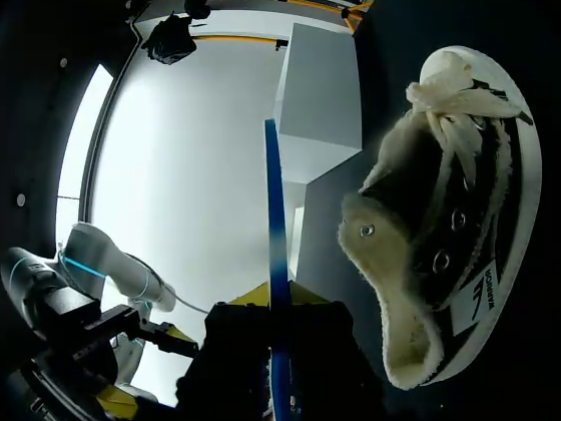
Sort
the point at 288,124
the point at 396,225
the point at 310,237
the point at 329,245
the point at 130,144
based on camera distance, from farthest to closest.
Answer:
the point at 130,144
the point at 310,237
the point at 329,245
the point at 288,124
the point at 396,225

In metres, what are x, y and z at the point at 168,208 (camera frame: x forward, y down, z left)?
(1.482, -0.010, 0.868)

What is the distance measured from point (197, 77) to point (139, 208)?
1252 millimetres

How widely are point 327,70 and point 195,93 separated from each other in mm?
1633

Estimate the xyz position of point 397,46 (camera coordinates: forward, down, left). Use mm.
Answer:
(198, -235, -167)

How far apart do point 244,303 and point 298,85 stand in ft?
1.121

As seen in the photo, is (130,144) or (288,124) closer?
(288,124)

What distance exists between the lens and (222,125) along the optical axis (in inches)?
60.76

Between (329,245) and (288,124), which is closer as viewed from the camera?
(288,124)

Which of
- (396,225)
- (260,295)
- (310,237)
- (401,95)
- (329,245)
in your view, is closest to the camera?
(396,225)

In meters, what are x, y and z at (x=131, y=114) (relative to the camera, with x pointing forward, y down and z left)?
(1.448, -0.882, 1.381)

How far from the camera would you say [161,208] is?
1475 mm

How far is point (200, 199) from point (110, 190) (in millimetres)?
910

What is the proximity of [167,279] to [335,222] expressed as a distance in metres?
1.554

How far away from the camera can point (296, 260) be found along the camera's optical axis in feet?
4.496

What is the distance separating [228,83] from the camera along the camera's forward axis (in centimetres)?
155.3

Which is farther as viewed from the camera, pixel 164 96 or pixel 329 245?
pixel 164 96

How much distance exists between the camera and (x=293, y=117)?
0.311 meters

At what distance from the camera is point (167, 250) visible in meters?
1.474

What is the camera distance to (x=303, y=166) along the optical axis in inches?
18.86

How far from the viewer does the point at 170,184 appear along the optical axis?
1.487m

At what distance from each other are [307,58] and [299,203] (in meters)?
1.320

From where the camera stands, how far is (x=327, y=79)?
32.1 cm
